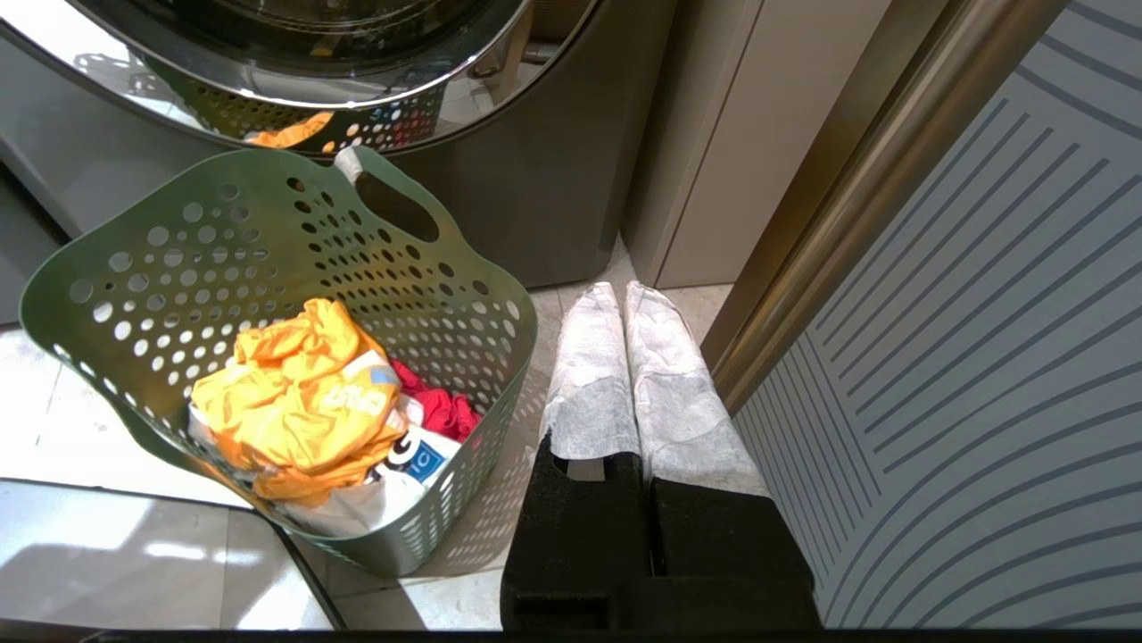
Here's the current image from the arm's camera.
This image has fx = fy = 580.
breadth of the yellow garment at <295, 409> ... 19.8 cm
